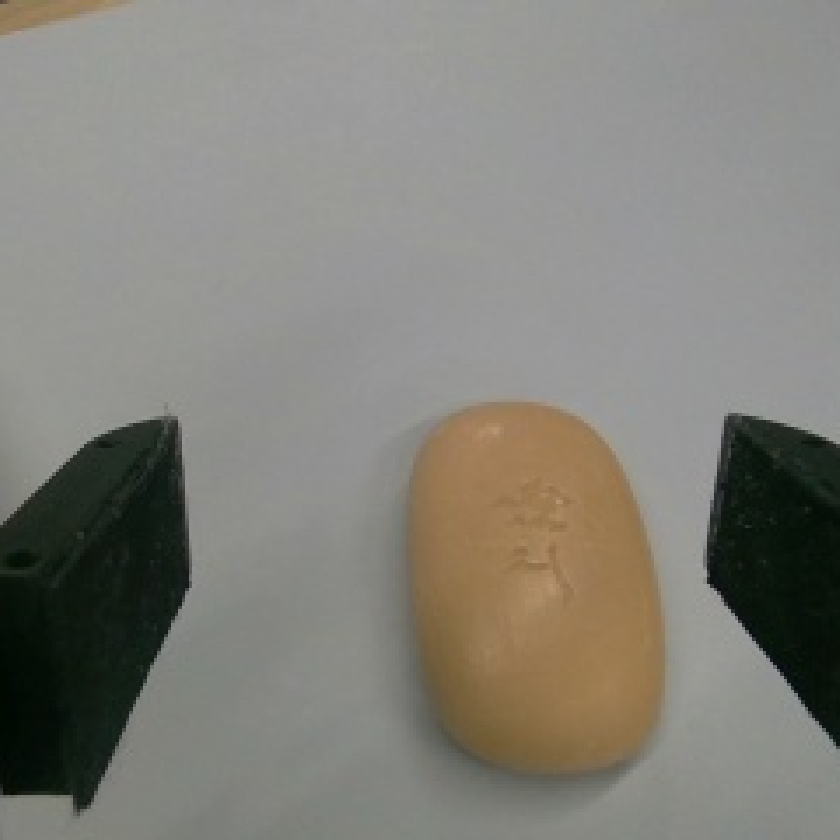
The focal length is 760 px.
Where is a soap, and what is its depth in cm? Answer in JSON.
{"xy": [533, 582], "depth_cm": 16.6}
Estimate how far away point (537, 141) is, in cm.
30.3
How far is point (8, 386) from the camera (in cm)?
22.6
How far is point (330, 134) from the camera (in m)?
0.30
